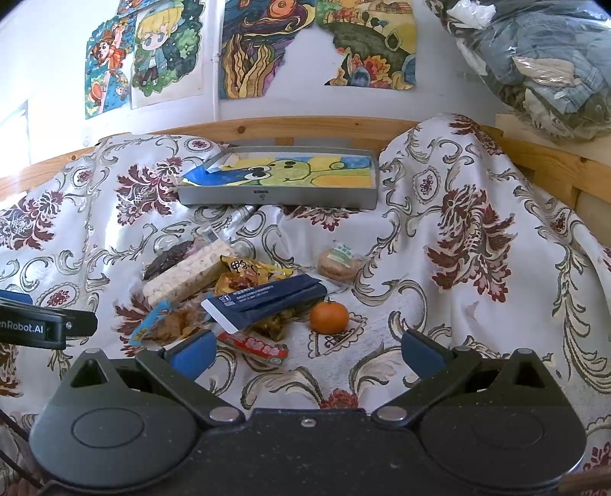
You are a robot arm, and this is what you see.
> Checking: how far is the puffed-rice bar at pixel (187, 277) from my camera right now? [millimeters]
319 millimeters
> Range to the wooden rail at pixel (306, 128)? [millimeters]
635 millimeters
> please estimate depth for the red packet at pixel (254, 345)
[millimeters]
237 millimeters
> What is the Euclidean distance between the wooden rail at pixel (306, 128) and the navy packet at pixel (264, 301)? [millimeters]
523 millimeters
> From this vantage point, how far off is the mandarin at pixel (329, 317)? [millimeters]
263 millimeters
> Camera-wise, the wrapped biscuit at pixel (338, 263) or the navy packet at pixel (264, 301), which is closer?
the navy packet
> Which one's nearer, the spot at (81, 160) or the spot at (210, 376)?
the spot at (210, 376)
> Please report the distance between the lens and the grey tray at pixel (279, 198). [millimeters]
444 millimeters
